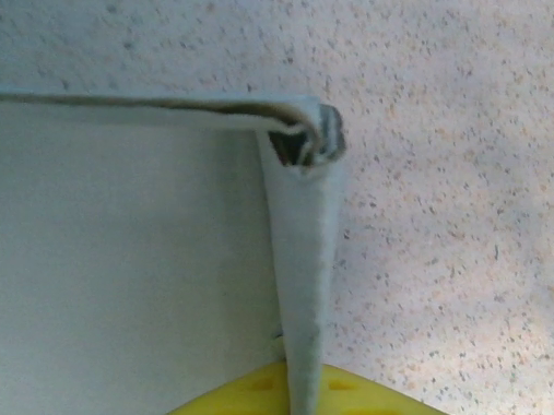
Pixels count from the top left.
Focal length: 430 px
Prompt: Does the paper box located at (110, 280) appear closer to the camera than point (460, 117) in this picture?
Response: Yes

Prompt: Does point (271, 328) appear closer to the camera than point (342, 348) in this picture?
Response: Yes

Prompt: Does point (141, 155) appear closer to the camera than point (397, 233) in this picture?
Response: Yes

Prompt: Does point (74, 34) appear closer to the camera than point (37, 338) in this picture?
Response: No

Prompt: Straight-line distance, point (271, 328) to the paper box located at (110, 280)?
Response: 61 mm

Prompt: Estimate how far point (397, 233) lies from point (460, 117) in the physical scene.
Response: 82 mm

